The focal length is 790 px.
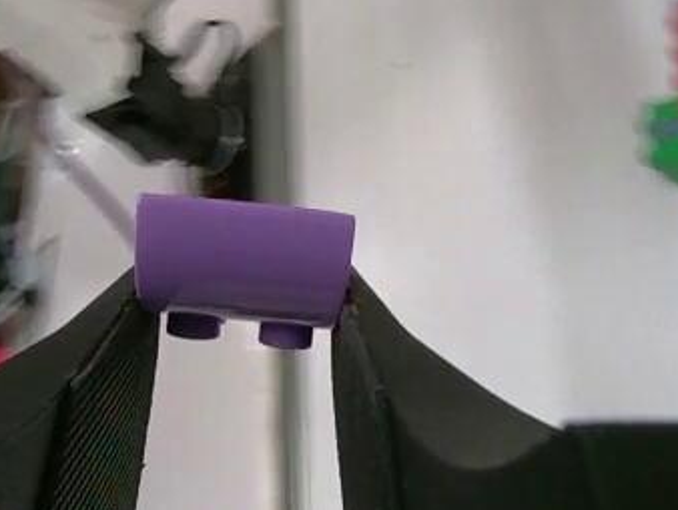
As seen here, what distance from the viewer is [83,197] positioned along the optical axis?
1005 millimetres

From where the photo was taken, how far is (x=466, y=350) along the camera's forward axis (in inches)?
18.10

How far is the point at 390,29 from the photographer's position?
1.954ft

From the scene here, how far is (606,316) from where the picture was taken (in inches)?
15.69

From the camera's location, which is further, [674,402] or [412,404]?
[674,402]

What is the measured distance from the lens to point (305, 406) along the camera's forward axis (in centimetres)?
55.5

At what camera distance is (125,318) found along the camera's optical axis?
0.114 meters

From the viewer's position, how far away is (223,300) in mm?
118

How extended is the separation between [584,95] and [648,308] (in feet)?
0.419

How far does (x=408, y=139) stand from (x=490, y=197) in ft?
0.306

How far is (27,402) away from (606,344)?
35.3 cm

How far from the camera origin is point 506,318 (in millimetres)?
443

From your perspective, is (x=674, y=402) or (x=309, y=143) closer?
(x=674, y=402)

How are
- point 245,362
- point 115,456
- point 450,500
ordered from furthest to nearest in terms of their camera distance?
point 245,362
point 115,456
point 450,500

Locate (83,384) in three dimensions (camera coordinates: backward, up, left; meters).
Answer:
(-0.090, -0.015, 0.029)

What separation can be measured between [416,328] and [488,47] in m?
0.186

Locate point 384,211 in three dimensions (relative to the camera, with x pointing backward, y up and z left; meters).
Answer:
(-0.544, 0.030, -0.030)

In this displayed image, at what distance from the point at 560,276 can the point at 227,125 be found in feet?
1.203

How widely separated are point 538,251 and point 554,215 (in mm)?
21

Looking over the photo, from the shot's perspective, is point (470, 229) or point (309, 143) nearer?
point (470, 229)

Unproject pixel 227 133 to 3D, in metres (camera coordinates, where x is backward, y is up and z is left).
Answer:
(-0.690, 0.108, 0.099)

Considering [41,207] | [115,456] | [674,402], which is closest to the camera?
[115,456]

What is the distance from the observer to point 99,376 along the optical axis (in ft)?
0.312
